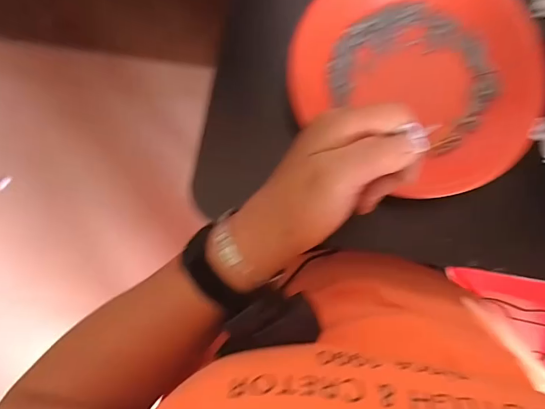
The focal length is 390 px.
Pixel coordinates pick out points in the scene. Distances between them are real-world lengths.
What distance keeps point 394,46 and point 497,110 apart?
101 mm

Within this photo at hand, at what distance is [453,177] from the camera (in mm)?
299

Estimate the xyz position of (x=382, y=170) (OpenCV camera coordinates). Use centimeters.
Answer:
(6.0, -1.7, 20.5)

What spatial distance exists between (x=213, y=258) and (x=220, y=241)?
0.01m

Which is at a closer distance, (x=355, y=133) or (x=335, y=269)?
(x=355, y=133)

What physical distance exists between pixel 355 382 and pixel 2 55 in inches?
54.59

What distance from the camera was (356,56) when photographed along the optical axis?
1.089ft

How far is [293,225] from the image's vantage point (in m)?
0.21

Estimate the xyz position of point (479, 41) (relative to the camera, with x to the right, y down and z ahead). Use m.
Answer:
(0.175, -0.134, 0.322)

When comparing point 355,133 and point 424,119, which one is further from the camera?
point 424,119

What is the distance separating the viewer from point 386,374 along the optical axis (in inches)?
7.83

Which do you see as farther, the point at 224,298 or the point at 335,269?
the point at 335,269

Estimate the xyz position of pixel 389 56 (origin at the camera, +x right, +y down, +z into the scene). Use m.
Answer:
(0.102, -0.125, 0.334)

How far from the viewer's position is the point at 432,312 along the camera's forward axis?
0.31 meters

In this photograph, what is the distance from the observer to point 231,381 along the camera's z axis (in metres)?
0.20

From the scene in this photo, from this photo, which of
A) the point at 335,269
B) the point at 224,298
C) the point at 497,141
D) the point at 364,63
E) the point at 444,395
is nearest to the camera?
the point at 444,395

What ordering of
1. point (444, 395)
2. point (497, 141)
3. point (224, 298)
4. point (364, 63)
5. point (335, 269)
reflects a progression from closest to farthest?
point (444, 395) → point (224, 298) → point (497, 141) → point (364, 63) → point (335, 269)

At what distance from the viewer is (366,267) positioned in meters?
0.38

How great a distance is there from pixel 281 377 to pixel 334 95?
0.738 feet

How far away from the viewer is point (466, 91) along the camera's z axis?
0.32m

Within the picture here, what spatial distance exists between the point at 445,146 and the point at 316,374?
8.50 inches

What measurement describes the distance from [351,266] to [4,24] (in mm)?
1280

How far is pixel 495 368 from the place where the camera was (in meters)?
0.24
